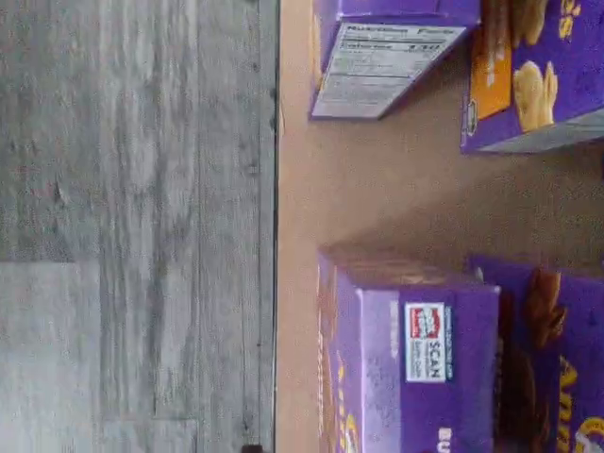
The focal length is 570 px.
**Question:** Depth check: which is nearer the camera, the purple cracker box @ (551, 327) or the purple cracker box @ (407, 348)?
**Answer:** The closer one is the purple cracker box @ (407, 348).

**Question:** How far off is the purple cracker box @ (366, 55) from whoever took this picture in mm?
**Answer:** 220 mm.

